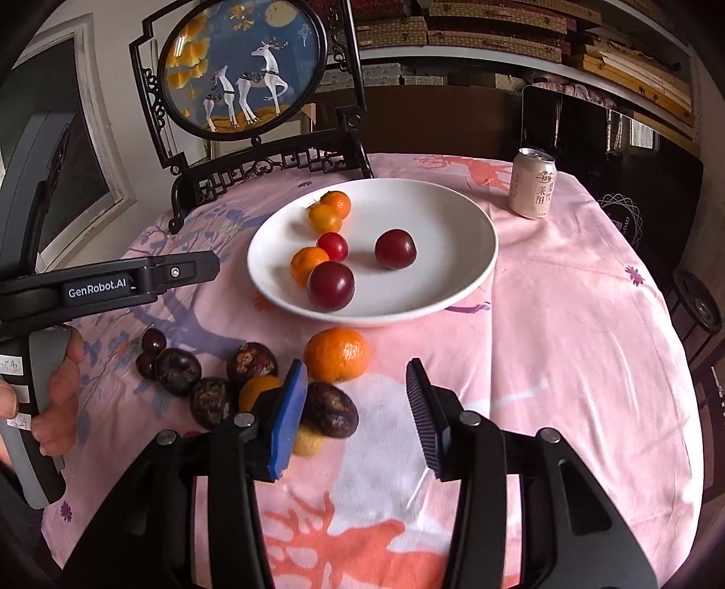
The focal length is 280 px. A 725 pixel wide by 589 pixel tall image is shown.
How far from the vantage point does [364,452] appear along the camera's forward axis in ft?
0.510

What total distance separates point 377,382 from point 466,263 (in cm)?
14.1

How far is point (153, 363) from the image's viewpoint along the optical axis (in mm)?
195

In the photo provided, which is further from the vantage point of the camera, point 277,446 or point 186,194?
point 186,194

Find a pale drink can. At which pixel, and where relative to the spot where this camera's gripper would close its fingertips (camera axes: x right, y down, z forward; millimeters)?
[533,184], offset (224, -181, 159)

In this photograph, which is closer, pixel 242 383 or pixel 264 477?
pixel 264 477

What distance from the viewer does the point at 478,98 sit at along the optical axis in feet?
2.514

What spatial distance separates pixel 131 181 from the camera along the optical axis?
89.7 cm

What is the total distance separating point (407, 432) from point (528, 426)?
0.274 ft

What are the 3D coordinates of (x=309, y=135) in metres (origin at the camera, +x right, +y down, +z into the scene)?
(-0.086, -0.280, 0.425)

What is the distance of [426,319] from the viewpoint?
0.732 feet

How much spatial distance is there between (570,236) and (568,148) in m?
0.766

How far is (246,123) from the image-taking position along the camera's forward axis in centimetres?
39.1

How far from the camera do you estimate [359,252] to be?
0.296 metres

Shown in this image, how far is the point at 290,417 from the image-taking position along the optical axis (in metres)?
0.088

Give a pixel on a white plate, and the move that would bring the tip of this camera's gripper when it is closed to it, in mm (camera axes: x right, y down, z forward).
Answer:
(444, 218), offset (101, -129, 183)

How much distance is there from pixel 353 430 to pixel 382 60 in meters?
1.243

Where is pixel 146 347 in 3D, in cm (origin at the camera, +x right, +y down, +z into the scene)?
(-20.1, 4.8, 20.6)

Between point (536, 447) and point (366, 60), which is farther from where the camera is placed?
point (366, 60)
